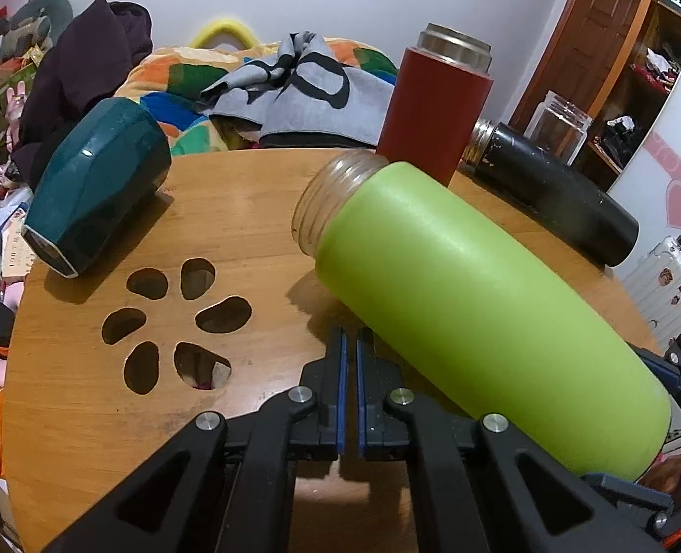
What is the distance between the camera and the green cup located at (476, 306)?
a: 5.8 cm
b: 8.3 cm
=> b
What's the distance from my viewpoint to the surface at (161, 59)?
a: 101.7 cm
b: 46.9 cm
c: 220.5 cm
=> b
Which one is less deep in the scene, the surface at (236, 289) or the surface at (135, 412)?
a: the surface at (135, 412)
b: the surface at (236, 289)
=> a
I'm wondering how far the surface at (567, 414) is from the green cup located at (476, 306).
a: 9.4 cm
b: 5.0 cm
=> b
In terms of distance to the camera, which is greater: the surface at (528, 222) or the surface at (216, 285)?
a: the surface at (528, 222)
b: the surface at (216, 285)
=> a
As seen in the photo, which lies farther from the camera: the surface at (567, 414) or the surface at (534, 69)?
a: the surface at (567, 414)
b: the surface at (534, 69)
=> b
